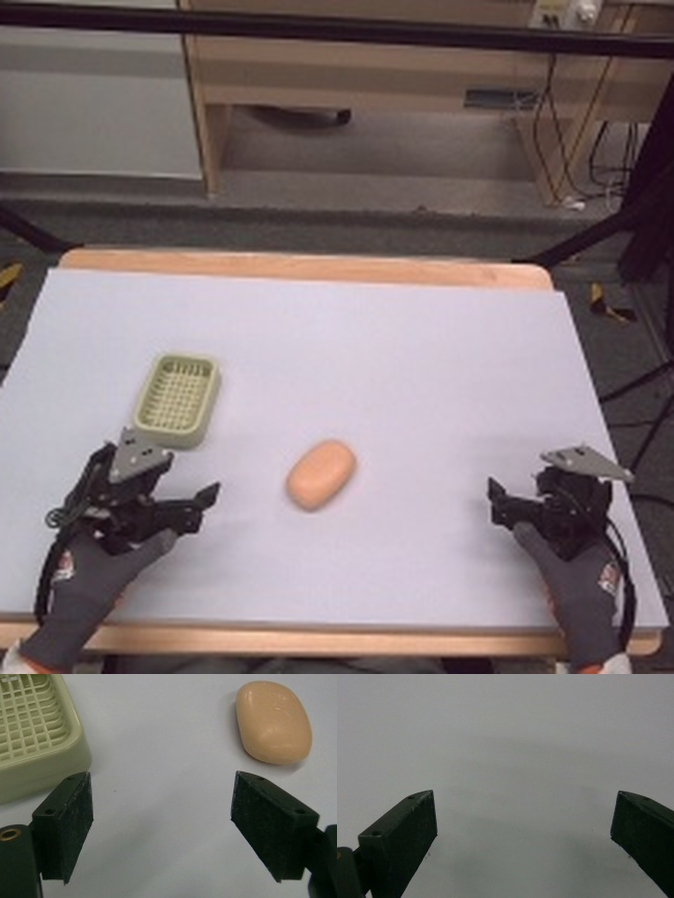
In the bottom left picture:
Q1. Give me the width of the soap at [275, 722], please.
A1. Width-wise, the soap at [275, 722] comes in at 5 centimetres.

